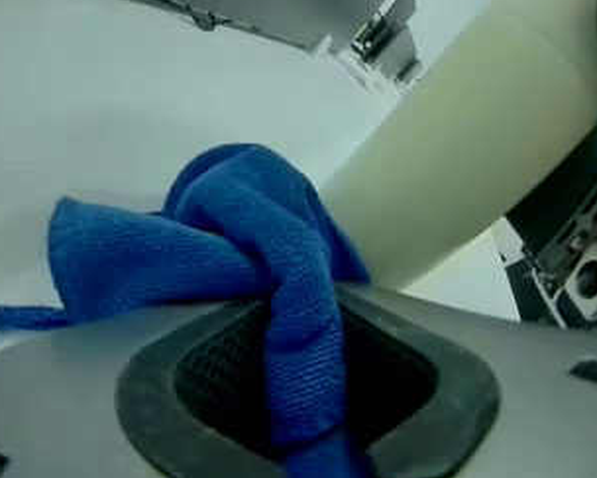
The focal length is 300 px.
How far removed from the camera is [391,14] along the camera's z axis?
44.14 inches

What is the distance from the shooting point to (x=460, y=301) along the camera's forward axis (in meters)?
0.313

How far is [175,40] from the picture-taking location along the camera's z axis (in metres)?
0.230

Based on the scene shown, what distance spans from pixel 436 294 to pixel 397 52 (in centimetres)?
122.6

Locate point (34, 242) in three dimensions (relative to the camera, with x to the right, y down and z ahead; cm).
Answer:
(-10.0, 0.9, 9.5)

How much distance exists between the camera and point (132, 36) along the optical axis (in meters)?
0.187

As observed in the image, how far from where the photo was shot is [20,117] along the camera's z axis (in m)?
0.103

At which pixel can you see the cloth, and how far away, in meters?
(246, 248), 0.091 meters

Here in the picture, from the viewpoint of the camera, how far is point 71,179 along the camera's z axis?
0.115 metres

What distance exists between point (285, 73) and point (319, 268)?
1.251ft

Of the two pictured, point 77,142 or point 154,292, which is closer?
point 154,292

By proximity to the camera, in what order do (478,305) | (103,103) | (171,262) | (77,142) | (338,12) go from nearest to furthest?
1. (171,262)
2. (77,142)
3. (103,103)
4. (478,305)
5. (338,12)

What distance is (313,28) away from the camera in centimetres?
48.6

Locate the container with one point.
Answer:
(486, 130)

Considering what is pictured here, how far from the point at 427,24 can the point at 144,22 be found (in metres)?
3.932

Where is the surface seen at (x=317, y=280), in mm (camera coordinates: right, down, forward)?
(5, 12, 86)

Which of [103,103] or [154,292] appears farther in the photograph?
[103,103]

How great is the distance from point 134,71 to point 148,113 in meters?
0.043

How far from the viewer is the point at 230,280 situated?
0.088 m
